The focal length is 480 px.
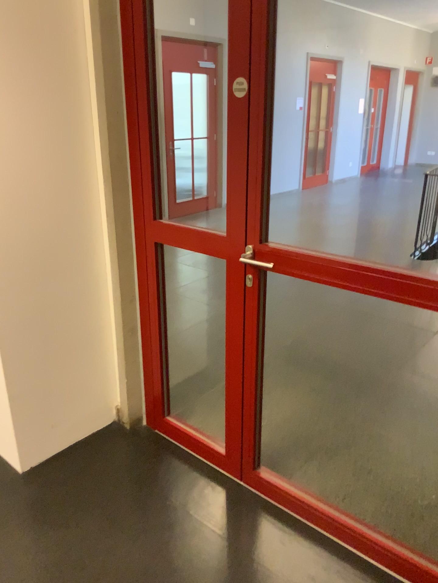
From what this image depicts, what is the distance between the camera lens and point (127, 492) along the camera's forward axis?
2.04m

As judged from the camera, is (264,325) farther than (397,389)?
Yes

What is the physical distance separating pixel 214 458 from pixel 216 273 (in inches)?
44.0

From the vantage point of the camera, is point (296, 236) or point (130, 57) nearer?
point (130, 57)

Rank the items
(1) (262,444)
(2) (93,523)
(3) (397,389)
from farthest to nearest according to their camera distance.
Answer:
(3) (397,389) → (1) (262,444) → (2) (93,523)

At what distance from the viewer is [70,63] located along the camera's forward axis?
190cm

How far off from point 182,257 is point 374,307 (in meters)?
1.98

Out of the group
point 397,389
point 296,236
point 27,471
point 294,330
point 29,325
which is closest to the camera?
point 29,325

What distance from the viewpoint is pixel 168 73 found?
222 cm

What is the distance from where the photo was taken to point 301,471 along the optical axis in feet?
7.17

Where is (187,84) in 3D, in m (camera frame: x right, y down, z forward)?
(-0.15, -1.00, 2.38)

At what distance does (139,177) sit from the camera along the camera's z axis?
200cm

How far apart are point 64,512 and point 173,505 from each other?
0.44 meters

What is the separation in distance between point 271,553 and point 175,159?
5.99ft

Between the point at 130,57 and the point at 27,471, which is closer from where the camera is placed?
the point at 130,57

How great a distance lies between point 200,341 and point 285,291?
1.39 m

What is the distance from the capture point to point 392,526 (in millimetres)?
1904

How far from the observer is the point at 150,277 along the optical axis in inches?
83.7

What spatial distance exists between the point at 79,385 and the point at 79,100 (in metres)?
1.29

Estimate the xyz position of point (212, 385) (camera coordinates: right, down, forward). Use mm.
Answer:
(-35, 591, 2850)

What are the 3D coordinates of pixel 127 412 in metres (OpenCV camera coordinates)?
(-0.46, 0.65, 2.46)

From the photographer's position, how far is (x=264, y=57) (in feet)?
4.93

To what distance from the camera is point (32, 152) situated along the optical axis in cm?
185
